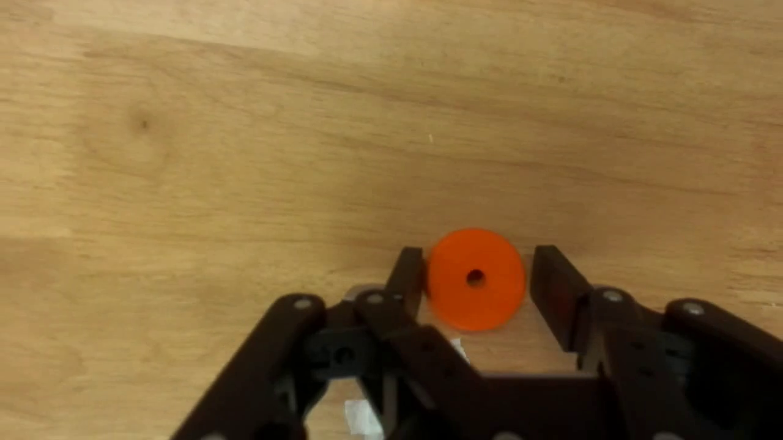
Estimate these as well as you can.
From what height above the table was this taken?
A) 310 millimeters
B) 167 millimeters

B

